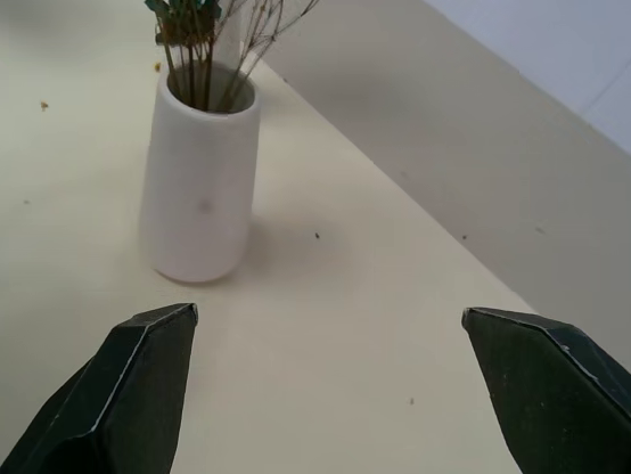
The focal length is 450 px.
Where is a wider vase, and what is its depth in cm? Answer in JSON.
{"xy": [203, 153], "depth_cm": 24.3}
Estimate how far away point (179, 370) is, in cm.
9.0
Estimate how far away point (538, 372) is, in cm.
7.6
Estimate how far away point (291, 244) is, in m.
0.379
